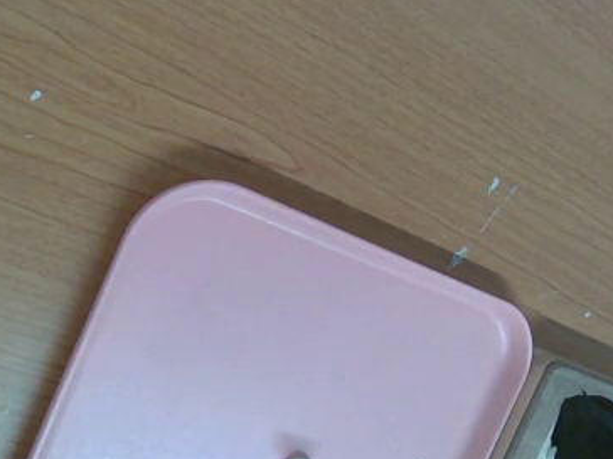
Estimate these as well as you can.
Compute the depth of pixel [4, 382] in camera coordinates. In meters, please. Roughly 0.240 meters.
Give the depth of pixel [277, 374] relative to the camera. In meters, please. It's 0.291 meters away.
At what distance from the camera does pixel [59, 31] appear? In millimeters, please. I'd estimate 219 millimeters.
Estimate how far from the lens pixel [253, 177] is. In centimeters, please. It's about 26.6 centimeters away.
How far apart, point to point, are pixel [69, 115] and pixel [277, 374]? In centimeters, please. Best guess: 14.1 centimeters.
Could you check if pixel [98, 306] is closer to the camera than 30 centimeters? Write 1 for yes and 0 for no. 1
